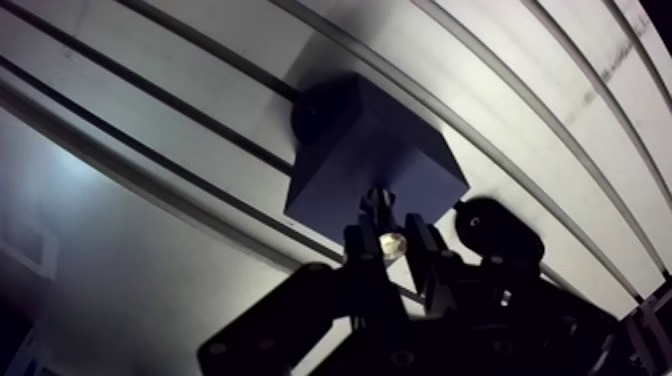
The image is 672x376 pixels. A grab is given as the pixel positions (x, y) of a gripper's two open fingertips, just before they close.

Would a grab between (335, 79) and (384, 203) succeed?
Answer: Yes

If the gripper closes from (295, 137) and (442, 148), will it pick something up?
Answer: No

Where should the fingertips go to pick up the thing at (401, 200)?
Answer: [[334, 82], [385, 201]]

